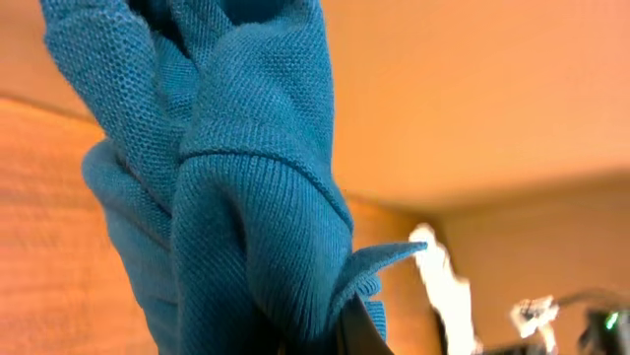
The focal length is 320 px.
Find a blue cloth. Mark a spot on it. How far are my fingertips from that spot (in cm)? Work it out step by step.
Where the fingertips would meet: pixel (311, 291), depth: about 9.5 cm
Blue cloth: pixel (211, 235), depth: about 7.5 cm
Ahead = object depth - fingertip depth = 7.5 - 9.5 = -2.0 cm
Right of the fingertips: about -2.4 cm
Down from the fingertips: about -2.0 cm
Distance = sqrt(ahead^2 + right^2 + down^2) = sqrt((-2.0)^2 + (-2.4)^2 + (-2.0)^2) = 3.7 cm
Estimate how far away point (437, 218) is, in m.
0.994
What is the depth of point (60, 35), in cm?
7.6
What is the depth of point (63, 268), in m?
0.275
